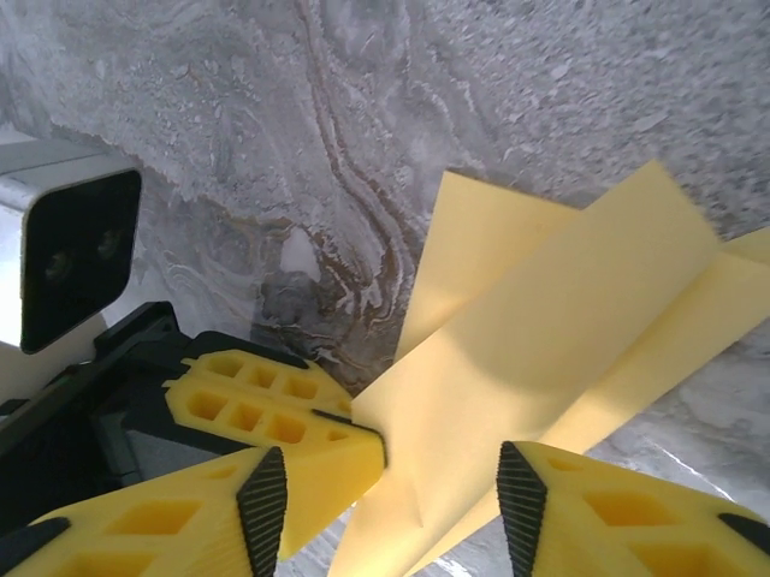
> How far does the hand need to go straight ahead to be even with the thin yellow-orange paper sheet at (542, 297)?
~0.025 m
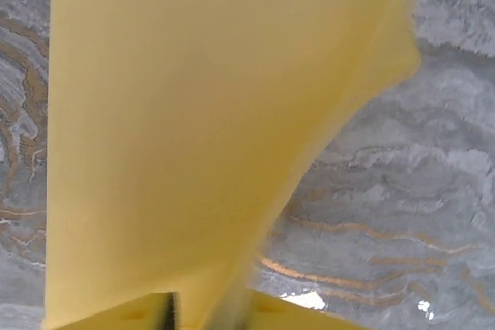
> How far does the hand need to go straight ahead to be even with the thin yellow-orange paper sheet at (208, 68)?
~0.041 m
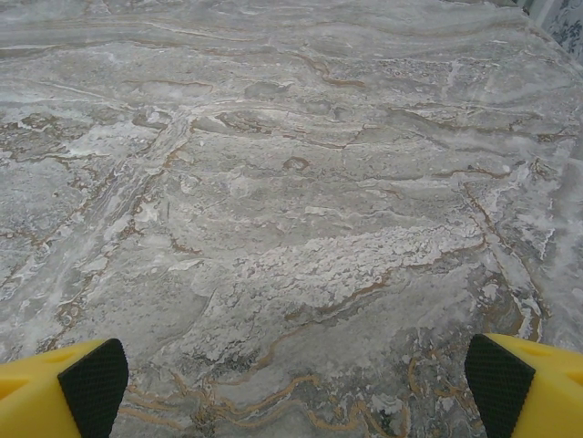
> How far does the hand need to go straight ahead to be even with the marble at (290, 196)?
~0.114 m
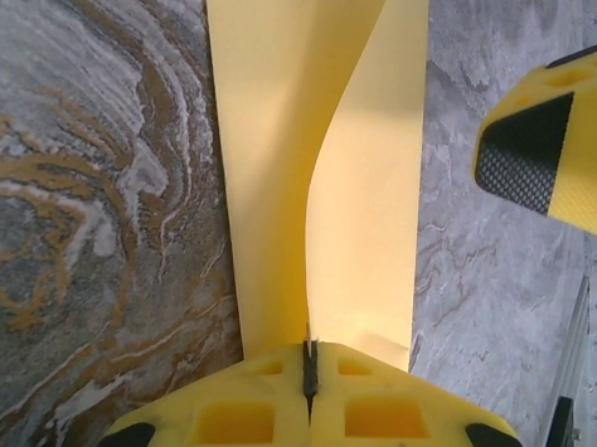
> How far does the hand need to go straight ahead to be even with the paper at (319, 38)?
~0.042 m
